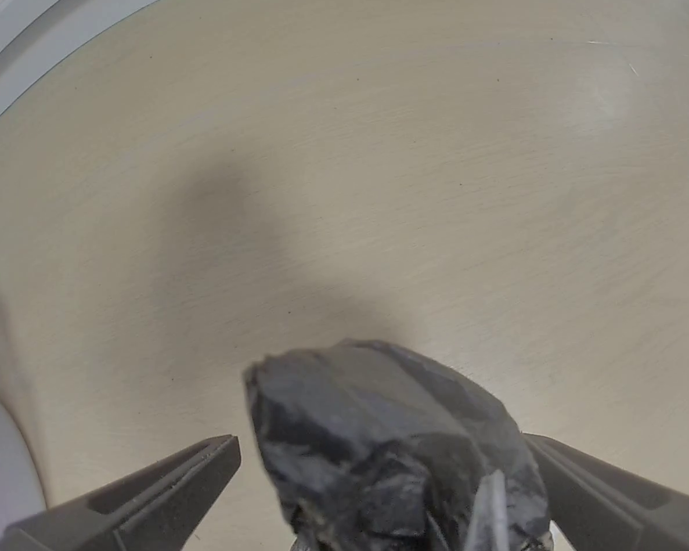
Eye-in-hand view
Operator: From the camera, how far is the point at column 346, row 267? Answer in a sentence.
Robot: From the lens, the point at column 346, row 267 is about 19.5 cm away.
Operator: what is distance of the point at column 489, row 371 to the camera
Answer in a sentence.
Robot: From the look of it, the point at column 489, row 371 is 17.6 cm from the camera.
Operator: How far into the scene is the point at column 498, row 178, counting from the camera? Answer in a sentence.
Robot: The range from the camera to the point at column 498, row 178 is 20.1 cm.
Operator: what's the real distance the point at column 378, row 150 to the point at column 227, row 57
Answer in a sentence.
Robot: The distance separating the point at column 378, row 150 and the point at column 227, row 57 is roughly 18.0 cm.
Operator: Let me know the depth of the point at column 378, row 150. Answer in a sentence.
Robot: From where the picture was taken, the point at column 378, row 150 is about 21.0 cm away.
